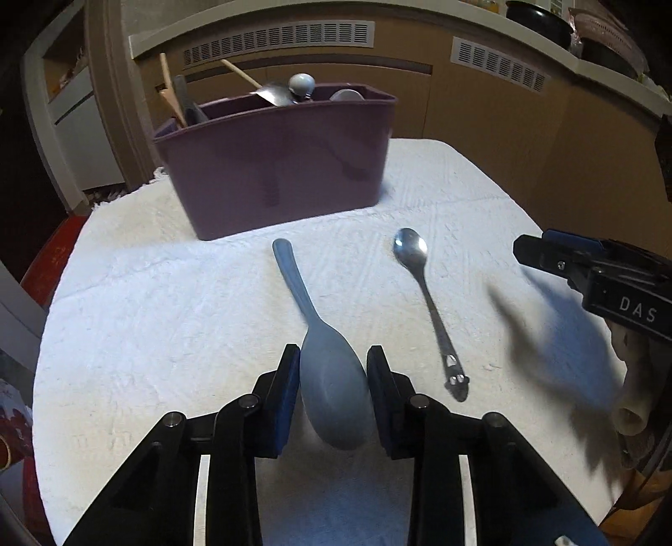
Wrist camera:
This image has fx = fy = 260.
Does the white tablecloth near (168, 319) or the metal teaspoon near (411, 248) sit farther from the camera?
metal teaspoon
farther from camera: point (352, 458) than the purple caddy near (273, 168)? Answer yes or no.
No.
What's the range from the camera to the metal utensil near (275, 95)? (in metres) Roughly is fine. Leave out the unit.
0.18
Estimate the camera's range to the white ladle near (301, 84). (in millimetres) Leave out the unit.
170
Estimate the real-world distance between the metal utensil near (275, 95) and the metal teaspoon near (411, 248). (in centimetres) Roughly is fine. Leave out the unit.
18
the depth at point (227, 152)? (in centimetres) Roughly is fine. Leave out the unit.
15
